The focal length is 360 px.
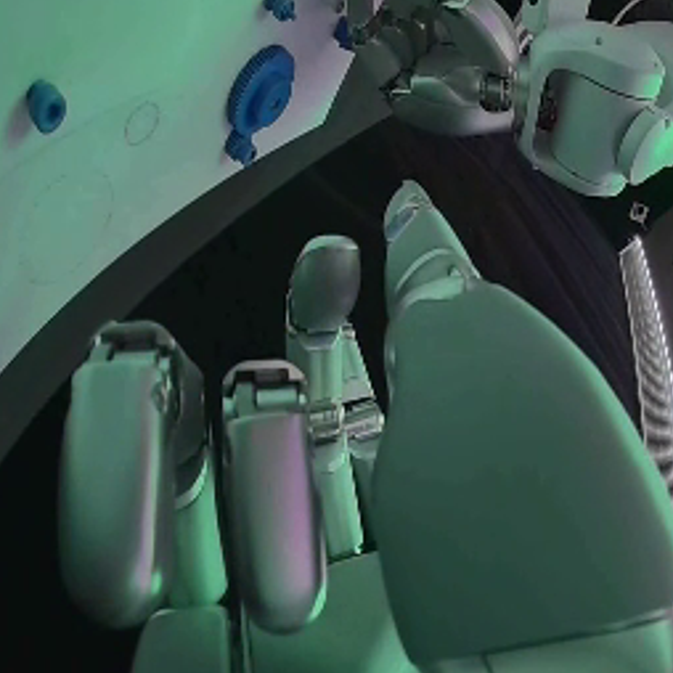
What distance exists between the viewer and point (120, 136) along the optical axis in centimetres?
17.4

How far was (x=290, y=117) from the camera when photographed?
0.34 meters

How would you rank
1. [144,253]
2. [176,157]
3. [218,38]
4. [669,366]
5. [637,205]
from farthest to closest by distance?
[637,205], [669,366], [144,253], [176,157], [218,38]

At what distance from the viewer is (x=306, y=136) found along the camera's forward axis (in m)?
0.43

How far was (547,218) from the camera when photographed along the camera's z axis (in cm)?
164.1

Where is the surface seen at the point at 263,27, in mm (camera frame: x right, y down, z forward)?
(-57, -165, 210)

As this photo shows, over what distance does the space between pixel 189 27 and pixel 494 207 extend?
143.8 centimetres

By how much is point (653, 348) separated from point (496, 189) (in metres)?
1.32

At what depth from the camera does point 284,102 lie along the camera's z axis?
0.26 m

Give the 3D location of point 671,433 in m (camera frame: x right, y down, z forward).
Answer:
(1.642, 0.403, 1.223)

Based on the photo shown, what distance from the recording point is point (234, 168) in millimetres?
312

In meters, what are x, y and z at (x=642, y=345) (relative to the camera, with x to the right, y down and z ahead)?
(1.870, 0.046, 1.658)

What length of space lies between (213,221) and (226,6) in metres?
0.22

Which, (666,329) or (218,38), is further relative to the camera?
(666,329)

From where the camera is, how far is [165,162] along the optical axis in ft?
0.74

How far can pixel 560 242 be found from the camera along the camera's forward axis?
163.3cm

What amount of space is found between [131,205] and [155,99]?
0.07m

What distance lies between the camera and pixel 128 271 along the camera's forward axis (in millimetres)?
288

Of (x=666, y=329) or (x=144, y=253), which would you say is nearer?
(x=144, y=253)

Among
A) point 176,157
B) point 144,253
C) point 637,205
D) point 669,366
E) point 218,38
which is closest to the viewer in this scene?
point 218,38

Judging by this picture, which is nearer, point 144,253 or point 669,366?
point 144,253

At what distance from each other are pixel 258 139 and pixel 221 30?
5.26 inches

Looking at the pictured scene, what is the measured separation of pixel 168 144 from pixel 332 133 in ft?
1.08
